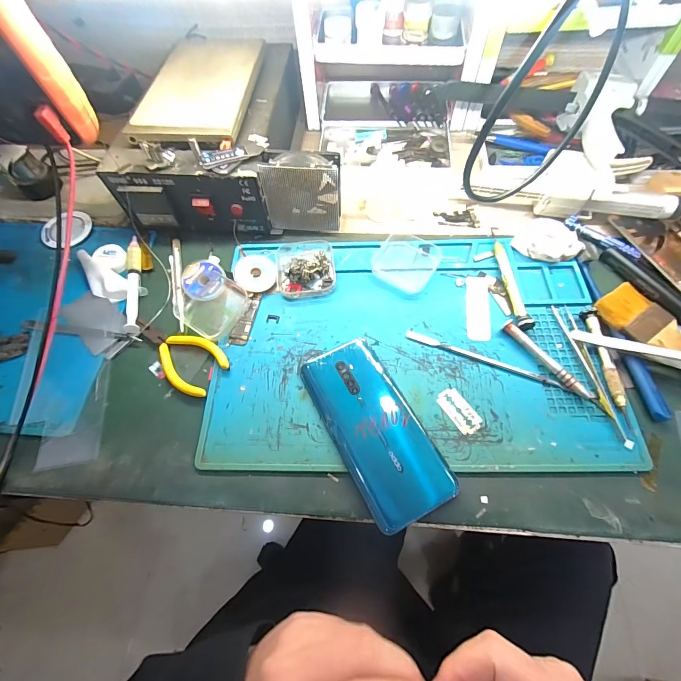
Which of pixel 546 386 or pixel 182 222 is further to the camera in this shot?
pixel 182 222

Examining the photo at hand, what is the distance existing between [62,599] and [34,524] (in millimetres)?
229

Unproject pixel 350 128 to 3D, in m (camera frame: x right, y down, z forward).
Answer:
(0.015, -0.310, 0.503)

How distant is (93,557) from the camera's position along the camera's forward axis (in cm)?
91.2

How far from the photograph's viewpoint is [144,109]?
1.163ft

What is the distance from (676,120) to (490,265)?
1.044 ft

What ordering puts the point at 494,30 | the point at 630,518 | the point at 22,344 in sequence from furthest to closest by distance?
the point at 494,30
the point at 22,344
the point at 630,518

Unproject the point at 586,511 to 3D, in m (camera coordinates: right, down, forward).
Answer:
(0.193, 0.134, 0.270)

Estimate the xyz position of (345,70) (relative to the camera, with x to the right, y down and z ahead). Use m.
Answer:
(0.008, -0.410, 0.524)

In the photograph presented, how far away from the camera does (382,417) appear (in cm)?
29.8

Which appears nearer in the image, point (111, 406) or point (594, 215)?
point (111, 406)

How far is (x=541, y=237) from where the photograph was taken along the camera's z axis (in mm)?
379

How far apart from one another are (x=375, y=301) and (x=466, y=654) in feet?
0.91

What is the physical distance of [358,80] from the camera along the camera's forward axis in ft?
1.73

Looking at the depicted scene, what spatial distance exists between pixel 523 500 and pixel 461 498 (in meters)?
0.05

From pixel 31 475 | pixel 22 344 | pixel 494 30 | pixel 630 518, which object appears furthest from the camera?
pixel 494 30

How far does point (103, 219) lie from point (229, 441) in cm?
34.3

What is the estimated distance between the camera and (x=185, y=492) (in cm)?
28.8

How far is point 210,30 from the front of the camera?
47.8 cm

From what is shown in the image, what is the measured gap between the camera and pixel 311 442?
300 mm

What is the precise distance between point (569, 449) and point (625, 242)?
24.2 centimetres

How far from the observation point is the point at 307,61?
423mm

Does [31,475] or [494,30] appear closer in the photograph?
[31,475]
